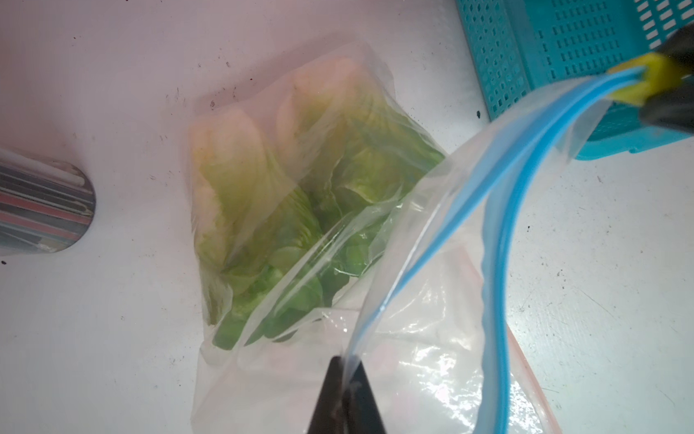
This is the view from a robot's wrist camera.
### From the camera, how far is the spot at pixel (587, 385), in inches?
11.6 in

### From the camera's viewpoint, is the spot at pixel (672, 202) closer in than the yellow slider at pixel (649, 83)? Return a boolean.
false

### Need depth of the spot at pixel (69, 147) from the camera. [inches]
10.6 in

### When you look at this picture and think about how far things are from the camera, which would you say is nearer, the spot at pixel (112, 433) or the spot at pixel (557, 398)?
the spot at pixel (112, 433)

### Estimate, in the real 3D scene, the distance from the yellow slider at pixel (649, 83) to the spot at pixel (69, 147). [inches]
15.9 in

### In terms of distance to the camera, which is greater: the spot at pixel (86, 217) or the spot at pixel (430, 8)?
the spot at pixel (430, 8)

